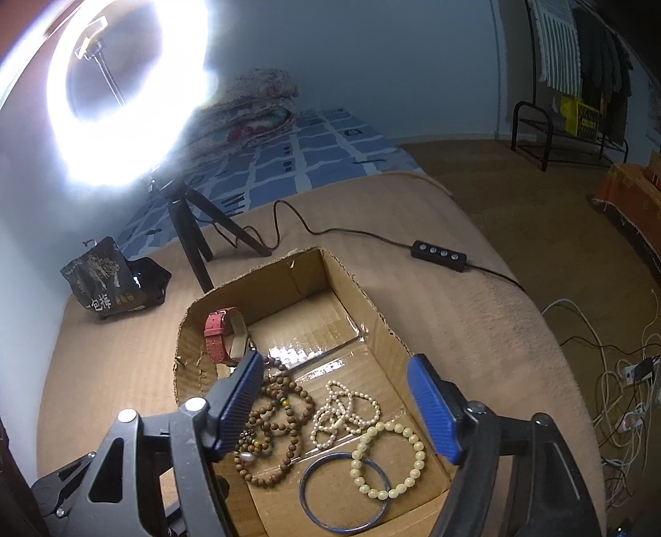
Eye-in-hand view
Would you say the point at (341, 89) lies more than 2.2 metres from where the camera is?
No
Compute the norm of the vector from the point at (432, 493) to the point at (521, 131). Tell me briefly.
Around 2.247 metres, point to point.
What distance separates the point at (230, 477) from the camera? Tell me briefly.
It's 0.153 metres away.
